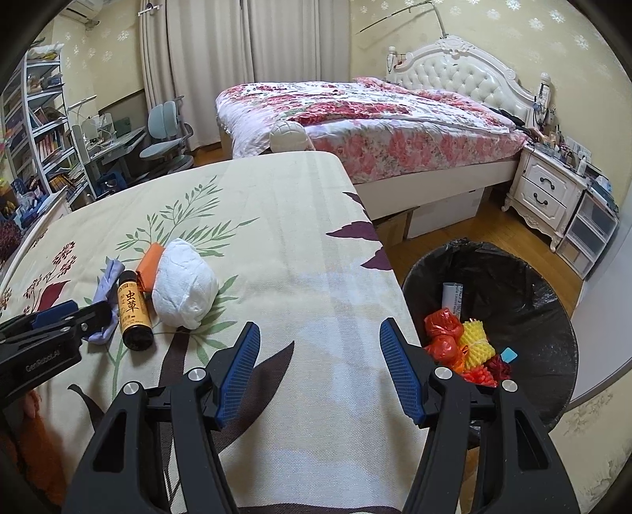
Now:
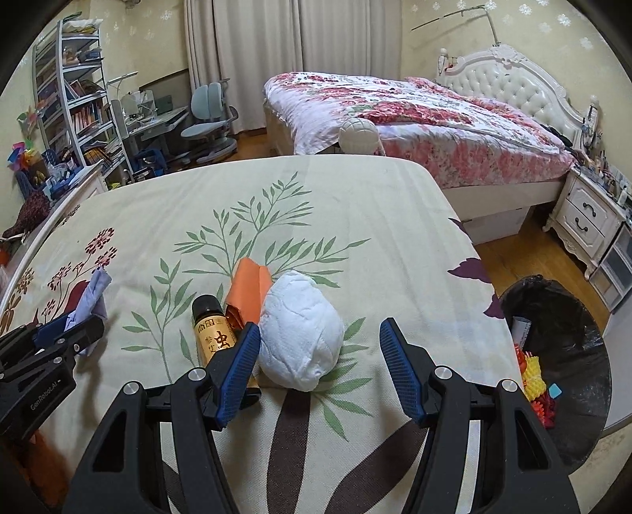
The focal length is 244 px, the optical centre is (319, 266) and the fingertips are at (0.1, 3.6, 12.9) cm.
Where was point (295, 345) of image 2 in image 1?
[177, 286]
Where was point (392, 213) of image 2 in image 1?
[285, 196]
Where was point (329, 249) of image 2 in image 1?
[223, 230]
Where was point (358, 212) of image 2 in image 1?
[255, 199]
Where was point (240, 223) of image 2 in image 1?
[164, 222]
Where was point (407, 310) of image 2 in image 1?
[276, 267]
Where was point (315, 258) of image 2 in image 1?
[211, 238]
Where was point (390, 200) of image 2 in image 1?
[287, 186]
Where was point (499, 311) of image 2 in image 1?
[384, 263]
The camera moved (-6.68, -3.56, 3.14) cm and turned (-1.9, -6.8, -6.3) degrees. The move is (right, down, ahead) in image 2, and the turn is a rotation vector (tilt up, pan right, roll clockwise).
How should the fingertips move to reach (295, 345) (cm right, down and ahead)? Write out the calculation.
Same point in image 1: (177, 286)
Lens distortion: too large to triangulate
Depth by eye ≈ 10.5 cm
Right of the camera ≈ -1.1 cm
Down from the camera ≈ 3.6 cm
Offset = (right, down, depth) - fingertips = (-1.1, 3.6, 10.5) - (0.1, 3.6, 12.9) = (-1.2, 0.0, -2.4) cm
If I closed now, would that point be between the fingertips? yes
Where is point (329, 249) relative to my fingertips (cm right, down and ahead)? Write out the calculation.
Same point in image 1: (223, 230)
Lens distortion: too large to triangulate
Depth by eye ≈ 18.9 cm
Right of the camera = (x - centre x) * depth / focal length = (329 - 319) * 18.9 / 244 = 0.8 cm
Down from the camera = (y - centre y) * depth / focal length = (249 - 266) * 18.9 / 244 = -1.3 cm
Offset = (right, down, depth) - fingertips = (0.8, -1.3, 18.9) - (0.1, 3.6, 12.9) = (0.7, -4.9, 6.0) cm
If I closed now, would that point be between the fingertips? no
